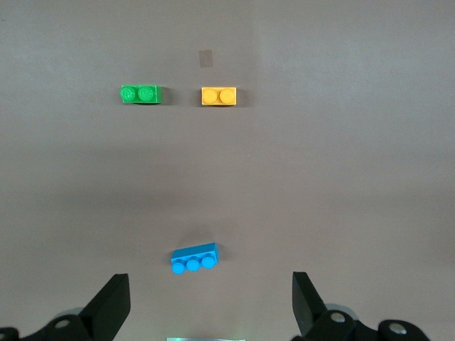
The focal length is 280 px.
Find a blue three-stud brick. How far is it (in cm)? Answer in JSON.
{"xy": [194, 258], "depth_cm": 56.7}
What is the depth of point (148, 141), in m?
0.55
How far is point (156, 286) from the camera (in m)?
0.63
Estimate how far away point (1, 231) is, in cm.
59.7
